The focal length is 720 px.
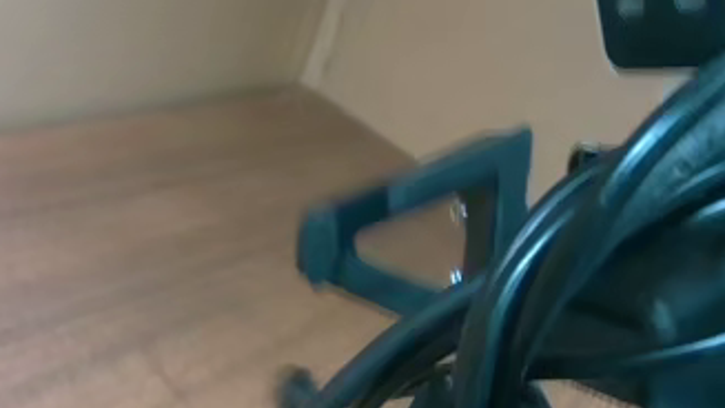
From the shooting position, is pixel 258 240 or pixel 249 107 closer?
pixel 258 240

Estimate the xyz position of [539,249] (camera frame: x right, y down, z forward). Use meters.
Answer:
(0.023, 0.006, 0.091)

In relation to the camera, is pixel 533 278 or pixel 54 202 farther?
pixel 54 202

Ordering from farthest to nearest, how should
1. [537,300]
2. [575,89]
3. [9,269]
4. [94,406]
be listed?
[575,89], [9,269], [94,406], [537,300]

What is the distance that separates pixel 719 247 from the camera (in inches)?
3.84

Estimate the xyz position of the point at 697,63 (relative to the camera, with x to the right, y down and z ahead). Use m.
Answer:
(0.085, -0.036, 0.171)

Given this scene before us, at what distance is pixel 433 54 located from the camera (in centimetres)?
90.0

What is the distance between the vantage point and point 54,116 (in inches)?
30.43

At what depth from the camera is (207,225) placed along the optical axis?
0.711m

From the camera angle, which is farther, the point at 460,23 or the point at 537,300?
the point at 460,23

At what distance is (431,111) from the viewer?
3.033 feet

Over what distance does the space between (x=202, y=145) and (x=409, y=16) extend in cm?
30.0

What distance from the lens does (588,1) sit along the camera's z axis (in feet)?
2.491

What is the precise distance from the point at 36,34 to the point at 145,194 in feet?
0.570

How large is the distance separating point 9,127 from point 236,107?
0.833ft

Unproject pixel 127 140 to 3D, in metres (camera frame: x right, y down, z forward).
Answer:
(-0.236, -0.067, 0.788)

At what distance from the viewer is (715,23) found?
0.163 metres

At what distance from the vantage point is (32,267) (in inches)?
23.70

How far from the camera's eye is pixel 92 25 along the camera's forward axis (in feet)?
2.427

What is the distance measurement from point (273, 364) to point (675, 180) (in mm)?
523

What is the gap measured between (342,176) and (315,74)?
0.219 m

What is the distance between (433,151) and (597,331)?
84.7 cm

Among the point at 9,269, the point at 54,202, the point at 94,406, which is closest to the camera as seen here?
the point at 94,406
